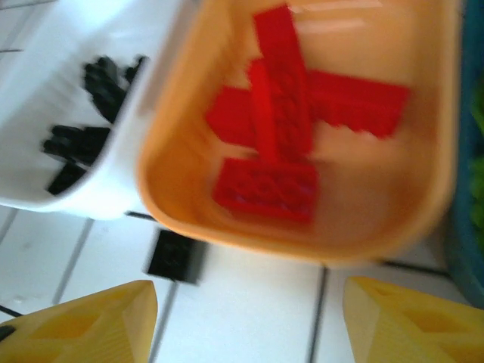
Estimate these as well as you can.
1. Which is closer to the gripper's jaws: the red lego near 255,187, or the orange tray near 387,189?
(A) the red lego (B) the orange tray
A
2. From the wrist cam's point of view, where is the white tray near 42,94 relative to the gripper's aim, horizontally and vertically?
(A) left 19.9cm; down 2.2cm (B) left 19.9cm; up 2.2cm (C) right 19.9cm; up 2.2cm (D) right 19.9cm; down 2.2cm
B
3. Along the direction of approach, how far does the white tray near 42,94 lie ahead of the tips?
(A) 89.9cm (B) 45.6cm (C) 23.1cm (D) 177.3cm
C
